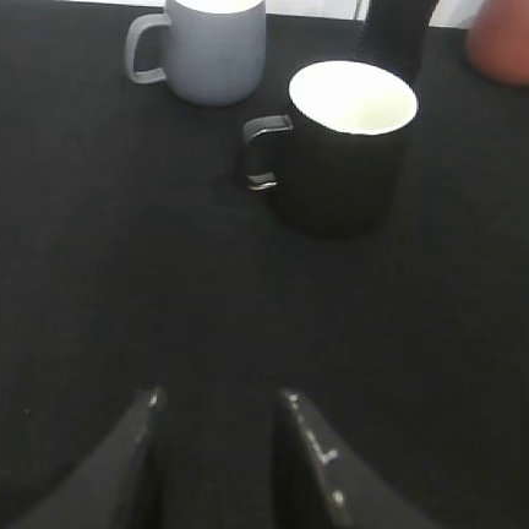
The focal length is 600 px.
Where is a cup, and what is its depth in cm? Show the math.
Pixel: (213, 37)
Opposite edges: (125, 53), (265, 53)
Span in the image = 265 - 125 = 140 px
Real span ≈ 11.4 cm
Distance = focal length · real span / span in the image = 600 · 11.4 / 140 = 48.9 cm
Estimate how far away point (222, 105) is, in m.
0.51
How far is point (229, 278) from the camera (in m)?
0.38
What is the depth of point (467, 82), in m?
0.55
